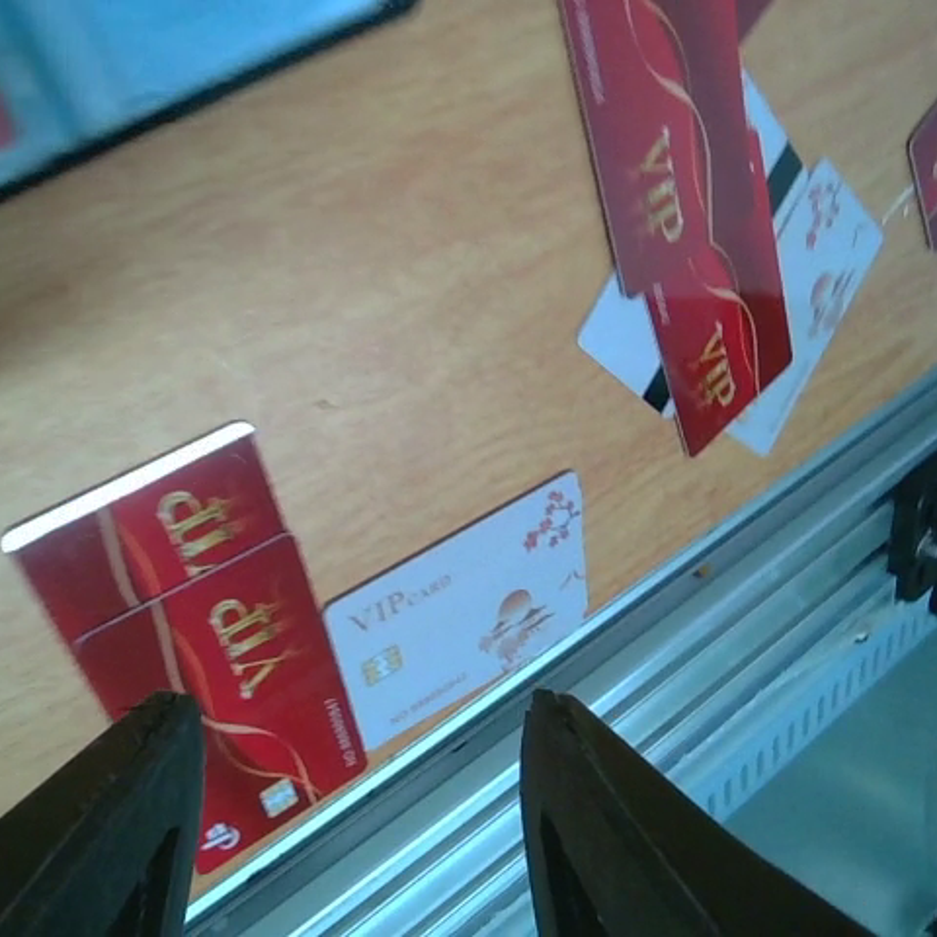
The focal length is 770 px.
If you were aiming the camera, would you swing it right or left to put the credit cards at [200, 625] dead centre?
Left
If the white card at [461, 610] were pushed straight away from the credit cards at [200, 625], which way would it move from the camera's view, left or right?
Right
